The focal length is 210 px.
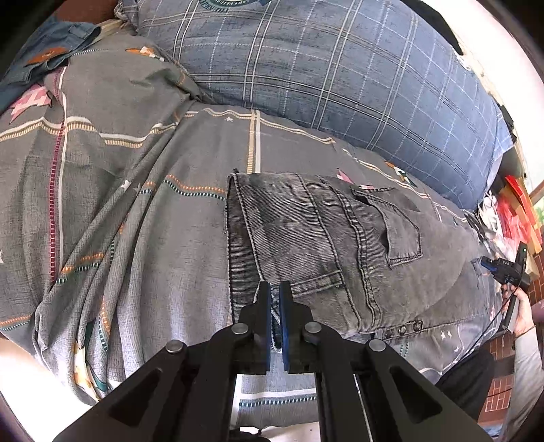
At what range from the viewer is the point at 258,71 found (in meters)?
0.282

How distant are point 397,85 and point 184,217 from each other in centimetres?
45.4

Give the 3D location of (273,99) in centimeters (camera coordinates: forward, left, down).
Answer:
(32.2, -0.4, -23.9)

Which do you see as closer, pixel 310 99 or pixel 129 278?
pixel 129 278

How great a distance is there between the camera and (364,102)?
1.031 ft

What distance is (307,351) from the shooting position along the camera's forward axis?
72 millimetres

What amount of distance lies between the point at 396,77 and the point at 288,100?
238 mm

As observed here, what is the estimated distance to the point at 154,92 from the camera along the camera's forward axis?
0.780 ft

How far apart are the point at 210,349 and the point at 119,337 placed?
11.4cm

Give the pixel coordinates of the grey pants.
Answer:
[323, 245]

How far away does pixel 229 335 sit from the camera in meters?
0.073

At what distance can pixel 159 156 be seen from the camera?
0.211 metres

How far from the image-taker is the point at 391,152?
392 millimetres

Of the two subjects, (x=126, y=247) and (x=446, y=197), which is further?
(x=446, y=197)

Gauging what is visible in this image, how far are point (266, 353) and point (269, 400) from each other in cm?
10.9

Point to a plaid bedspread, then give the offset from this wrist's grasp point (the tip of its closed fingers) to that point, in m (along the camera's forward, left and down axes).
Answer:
(136, 211), offset (0.038, 0.127, -0.055)

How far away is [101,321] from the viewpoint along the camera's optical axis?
111 millimetres

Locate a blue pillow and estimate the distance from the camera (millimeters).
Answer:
(340, 77), 283 millimeters

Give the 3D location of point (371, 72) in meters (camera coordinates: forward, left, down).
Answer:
(0.275, -0.187, -0.301)

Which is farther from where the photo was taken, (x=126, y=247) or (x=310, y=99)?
(x=310, y=99)
